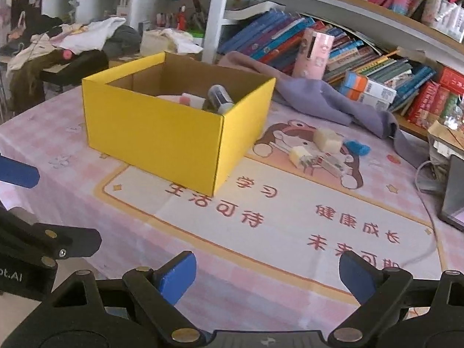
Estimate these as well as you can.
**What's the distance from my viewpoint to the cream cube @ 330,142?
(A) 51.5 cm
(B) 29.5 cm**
(A) 51.5 cm

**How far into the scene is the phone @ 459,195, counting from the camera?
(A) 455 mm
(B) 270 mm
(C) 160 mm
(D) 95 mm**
(A) 455 mm

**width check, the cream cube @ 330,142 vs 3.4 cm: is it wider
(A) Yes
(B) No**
(A) Yes

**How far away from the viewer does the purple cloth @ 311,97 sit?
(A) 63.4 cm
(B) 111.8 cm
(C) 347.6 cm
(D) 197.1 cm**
(A) 63.4 cm

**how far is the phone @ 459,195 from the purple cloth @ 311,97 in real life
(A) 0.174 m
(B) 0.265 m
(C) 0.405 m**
(C) 0.405 m

